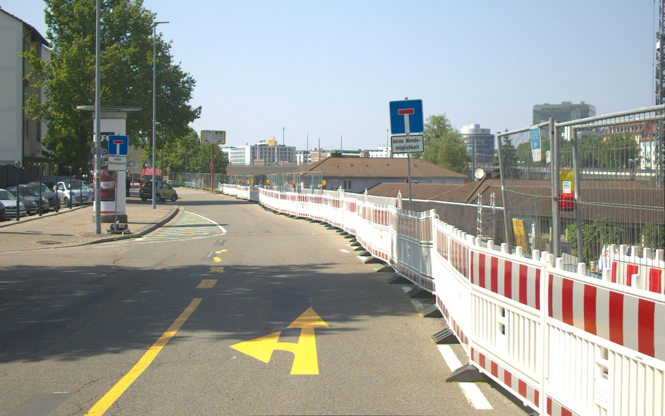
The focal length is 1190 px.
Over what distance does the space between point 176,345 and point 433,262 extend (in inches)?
178

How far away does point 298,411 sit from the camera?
8.14 meters

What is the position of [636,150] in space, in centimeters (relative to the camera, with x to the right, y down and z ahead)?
(198, -35, 770)

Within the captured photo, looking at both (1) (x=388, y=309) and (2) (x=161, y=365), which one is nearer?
(2) (x=161, y=365)

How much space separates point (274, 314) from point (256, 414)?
5878 mm

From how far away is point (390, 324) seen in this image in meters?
13.0

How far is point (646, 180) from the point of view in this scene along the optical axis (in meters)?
7.60

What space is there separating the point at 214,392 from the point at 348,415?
1.37m

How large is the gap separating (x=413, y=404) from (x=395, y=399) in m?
0.20

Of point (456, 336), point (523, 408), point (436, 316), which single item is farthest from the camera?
point (436, 316)

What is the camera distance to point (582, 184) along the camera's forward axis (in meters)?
9.32

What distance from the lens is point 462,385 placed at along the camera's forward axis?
9.09m

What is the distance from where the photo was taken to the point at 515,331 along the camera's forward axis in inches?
316

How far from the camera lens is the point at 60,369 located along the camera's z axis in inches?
404

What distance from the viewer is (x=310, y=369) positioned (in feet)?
32.8

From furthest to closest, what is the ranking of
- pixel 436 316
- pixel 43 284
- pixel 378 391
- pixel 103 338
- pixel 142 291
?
pixel 43 284 > pixel 142 291 > pixel 436 316 > pixel 103 338 > pixel 378 391

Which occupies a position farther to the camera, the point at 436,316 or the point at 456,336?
the point at 436,316

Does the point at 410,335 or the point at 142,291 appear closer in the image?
the point at 410,335

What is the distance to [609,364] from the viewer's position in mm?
6143

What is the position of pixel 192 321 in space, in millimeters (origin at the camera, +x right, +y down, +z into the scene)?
(-1571, 1331, 13531)

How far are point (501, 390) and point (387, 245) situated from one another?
508 inches

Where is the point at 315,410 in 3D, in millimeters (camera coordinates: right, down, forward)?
(-106, 1426, 8243)

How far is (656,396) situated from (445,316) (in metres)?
7.89
